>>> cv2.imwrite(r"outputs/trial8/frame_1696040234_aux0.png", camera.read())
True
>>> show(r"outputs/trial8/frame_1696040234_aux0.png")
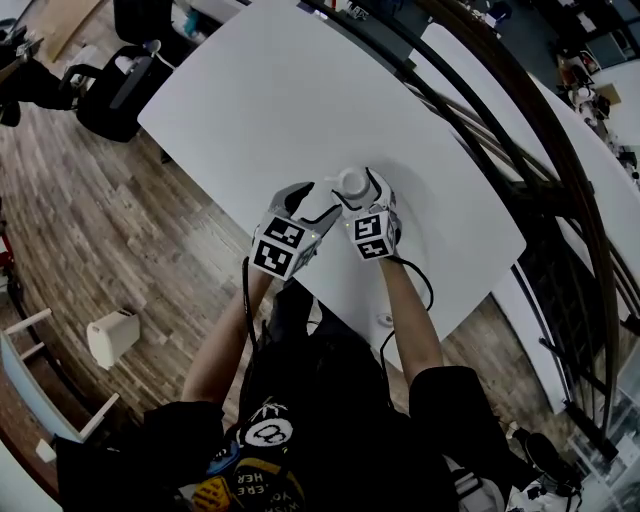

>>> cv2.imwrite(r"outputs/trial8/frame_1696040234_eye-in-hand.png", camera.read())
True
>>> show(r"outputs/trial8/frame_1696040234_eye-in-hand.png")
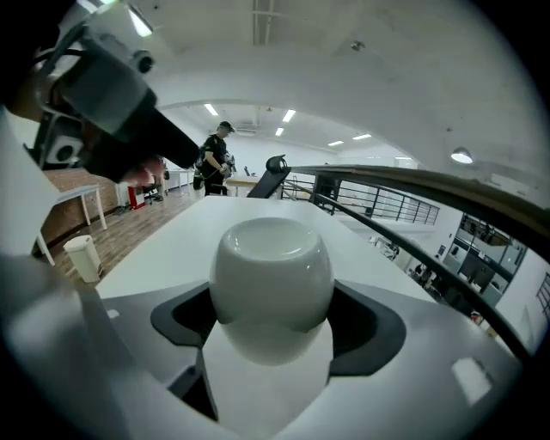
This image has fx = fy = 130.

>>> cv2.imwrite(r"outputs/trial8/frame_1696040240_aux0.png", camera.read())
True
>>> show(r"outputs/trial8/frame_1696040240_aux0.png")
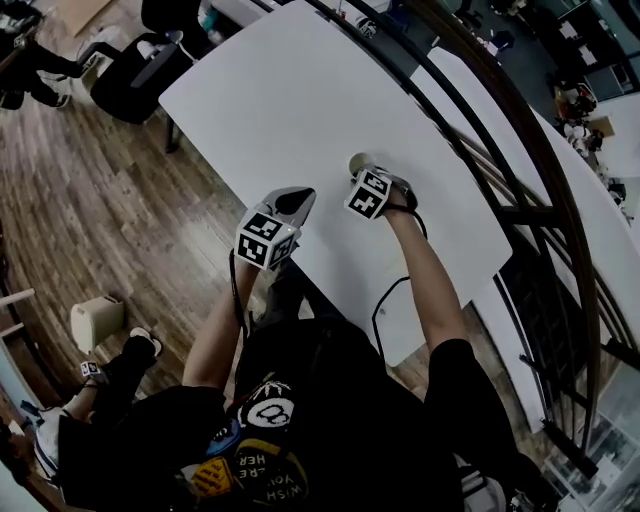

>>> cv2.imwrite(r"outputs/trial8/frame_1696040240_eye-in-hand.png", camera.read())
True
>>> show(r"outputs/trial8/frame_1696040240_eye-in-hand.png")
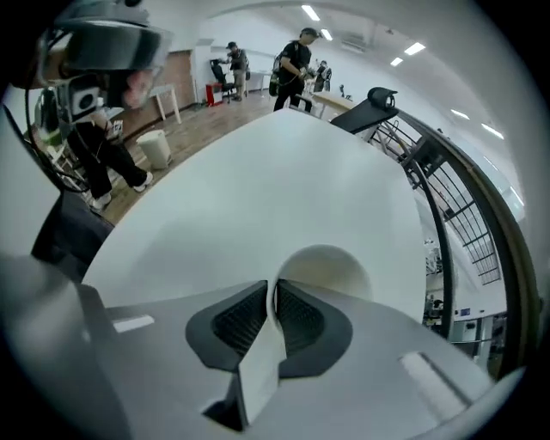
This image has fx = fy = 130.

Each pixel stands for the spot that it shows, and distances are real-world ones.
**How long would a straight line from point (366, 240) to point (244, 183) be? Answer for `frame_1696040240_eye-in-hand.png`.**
Just about 0.26 m.

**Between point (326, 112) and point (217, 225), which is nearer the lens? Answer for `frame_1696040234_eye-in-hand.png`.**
Point (217, 225) is closest.

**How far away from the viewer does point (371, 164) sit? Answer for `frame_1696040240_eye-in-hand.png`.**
0.35 m or so.

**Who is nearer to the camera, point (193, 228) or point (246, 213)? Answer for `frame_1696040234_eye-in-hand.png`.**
Point (193, 228) is the nearer one.

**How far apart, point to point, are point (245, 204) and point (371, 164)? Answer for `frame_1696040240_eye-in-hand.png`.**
They're about 0.42 m apart.

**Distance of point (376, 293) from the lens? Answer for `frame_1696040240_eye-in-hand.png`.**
The depth is 0.17 m.

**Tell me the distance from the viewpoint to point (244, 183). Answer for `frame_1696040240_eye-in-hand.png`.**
0.24 m from the camera.

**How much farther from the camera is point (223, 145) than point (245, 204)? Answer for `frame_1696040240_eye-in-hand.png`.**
I'd say 0.07 m.

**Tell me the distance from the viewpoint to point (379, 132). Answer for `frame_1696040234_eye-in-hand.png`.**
It's 2.20 m away.

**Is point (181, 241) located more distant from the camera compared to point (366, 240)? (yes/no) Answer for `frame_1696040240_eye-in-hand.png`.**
no

